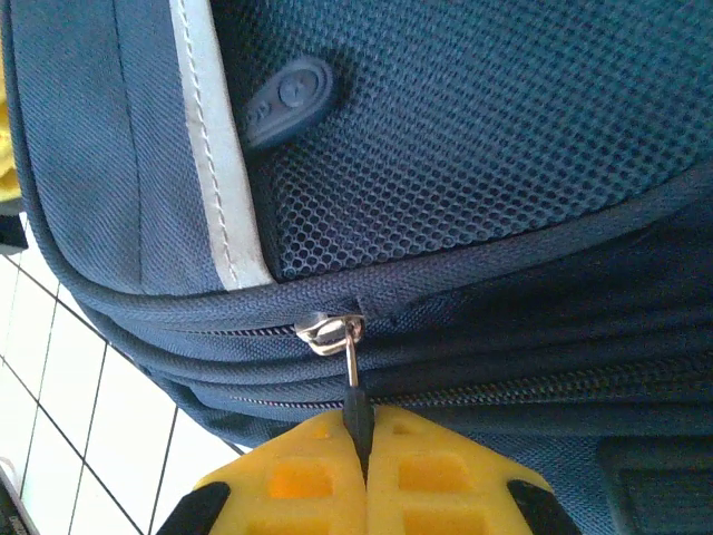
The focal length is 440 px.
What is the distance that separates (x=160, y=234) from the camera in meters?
0.09

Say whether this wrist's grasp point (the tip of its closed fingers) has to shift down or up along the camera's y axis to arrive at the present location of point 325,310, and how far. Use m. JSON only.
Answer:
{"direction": "up", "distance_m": 0.027}

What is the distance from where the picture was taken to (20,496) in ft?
1.34

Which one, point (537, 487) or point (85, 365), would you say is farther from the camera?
point (85, 365)

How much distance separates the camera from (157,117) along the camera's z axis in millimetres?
92

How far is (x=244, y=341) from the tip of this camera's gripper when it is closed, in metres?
0.03

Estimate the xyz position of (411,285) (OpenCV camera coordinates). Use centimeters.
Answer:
(0.9, 0.2, 7.4)

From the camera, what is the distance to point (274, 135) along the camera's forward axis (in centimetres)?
7.9

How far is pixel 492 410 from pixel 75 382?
37.5 centimetres

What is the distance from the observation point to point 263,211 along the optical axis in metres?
0.08

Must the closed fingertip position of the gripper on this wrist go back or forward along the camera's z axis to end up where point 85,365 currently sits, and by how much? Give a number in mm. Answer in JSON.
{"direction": "forward", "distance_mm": 254}

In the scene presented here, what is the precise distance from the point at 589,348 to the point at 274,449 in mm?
61

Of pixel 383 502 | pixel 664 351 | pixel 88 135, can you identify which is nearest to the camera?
pixel 383 502

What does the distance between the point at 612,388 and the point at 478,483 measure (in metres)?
0.04

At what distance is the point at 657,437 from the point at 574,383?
0.02 m

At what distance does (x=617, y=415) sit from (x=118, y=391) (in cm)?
32.6

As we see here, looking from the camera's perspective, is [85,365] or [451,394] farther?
[85,365]

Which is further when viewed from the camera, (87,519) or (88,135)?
(87,519)

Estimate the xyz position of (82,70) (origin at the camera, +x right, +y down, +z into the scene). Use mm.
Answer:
(-66, -49, 106)

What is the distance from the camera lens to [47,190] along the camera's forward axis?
0.336 feet

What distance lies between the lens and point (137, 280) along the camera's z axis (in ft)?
0.30

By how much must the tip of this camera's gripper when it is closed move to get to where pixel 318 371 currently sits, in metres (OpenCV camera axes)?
(-0.010, -0.013, 0.003)

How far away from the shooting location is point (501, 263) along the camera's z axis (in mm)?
69

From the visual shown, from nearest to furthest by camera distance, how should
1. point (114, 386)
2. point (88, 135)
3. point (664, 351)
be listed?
point (664, 351), point (88, 135), point (114, 386)

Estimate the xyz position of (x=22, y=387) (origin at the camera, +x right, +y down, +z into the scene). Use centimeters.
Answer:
(-32.2, 11.1, 42.0)

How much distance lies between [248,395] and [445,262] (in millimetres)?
64

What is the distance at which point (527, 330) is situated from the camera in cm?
8.4
